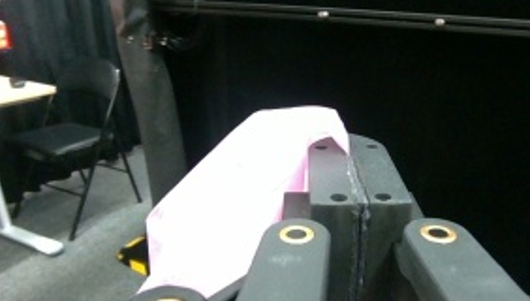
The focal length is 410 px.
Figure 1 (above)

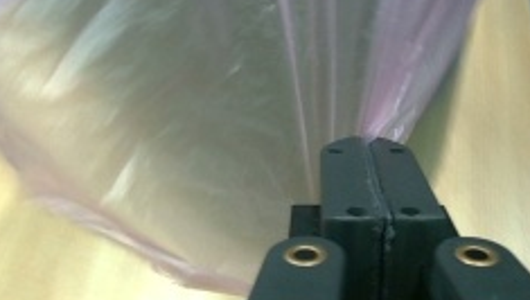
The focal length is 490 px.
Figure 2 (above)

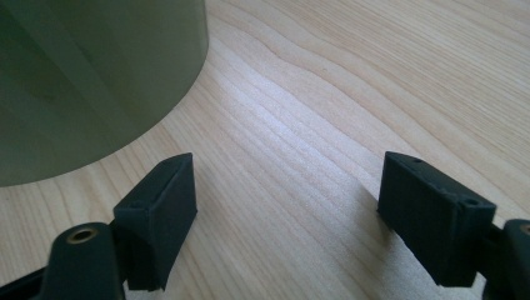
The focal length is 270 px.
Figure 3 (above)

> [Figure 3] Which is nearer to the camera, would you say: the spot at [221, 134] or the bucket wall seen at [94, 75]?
the bucket wall seen at [94, 75]
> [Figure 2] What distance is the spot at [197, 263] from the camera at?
0.22 meters
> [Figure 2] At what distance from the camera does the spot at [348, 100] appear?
0.18 meters
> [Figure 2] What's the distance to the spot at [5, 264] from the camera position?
0.28 meters
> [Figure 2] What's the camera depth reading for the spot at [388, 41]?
0.17 meters
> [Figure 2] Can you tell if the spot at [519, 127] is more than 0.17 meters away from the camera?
yes
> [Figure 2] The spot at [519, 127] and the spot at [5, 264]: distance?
0.30 meters
